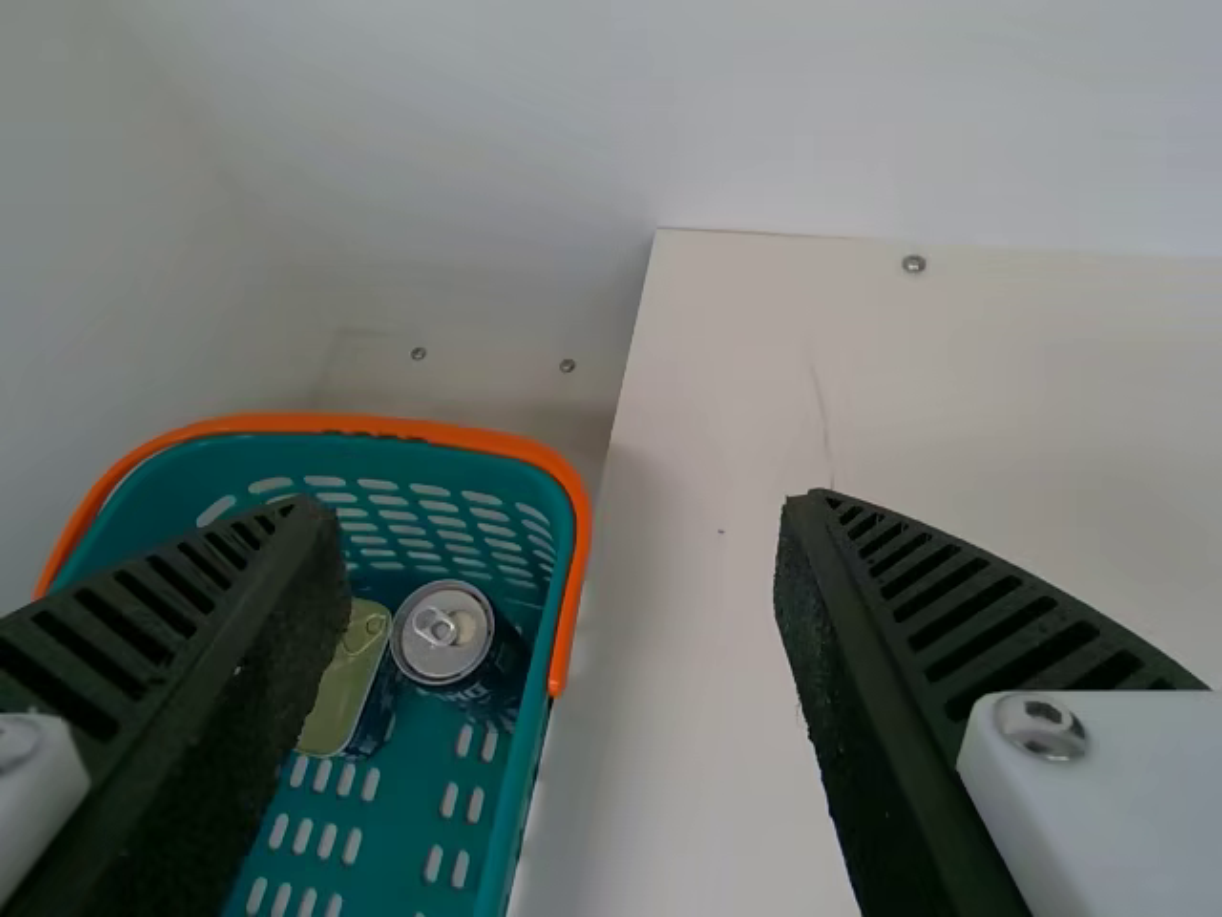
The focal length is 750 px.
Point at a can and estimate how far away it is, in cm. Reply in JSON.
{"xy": [461, 650], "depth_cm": 37.4}
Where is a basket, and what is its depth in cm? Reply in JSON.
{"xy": [409, 831], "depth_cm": 47.7}
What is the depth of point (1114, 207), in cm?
43.1
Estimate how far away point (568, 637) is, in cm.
31.9
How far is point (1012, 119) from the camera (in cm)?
39.5
